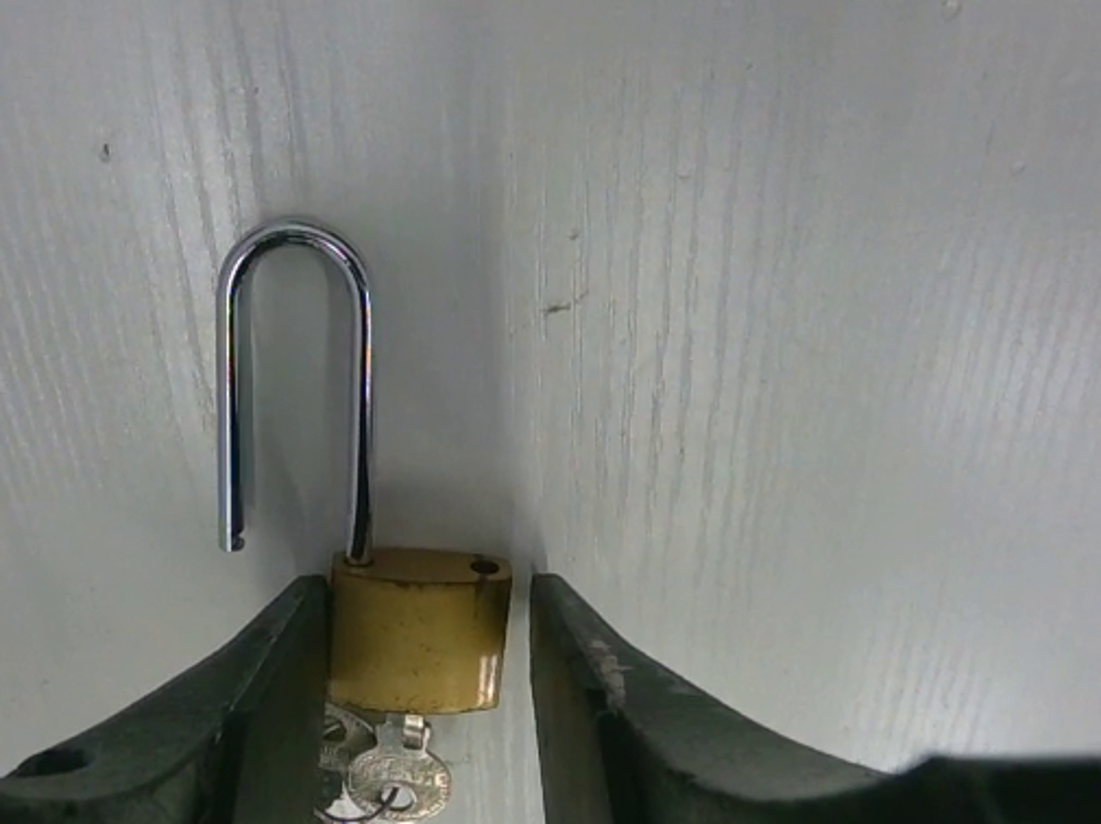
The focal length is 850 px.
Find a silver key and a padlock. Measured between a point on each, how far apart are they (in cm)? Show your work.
Silver key: pixel (400, 766), depth ≈ 15.4 cm
Padlock: pixel (419, 615), depth ≈ 13.6 cm
Difference in the image plane ≈ 3.0 cm
Depth difference = 15.4 - 13.6 = 1.8 cm
Distance = √(difference in the image plane² + depth difference²) = √(3.0² + 1.8²) = 3.5 cm
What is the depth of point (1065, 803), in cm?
3.3
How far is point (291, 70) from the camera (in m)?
0.116
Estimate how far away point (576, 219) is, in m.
0.125
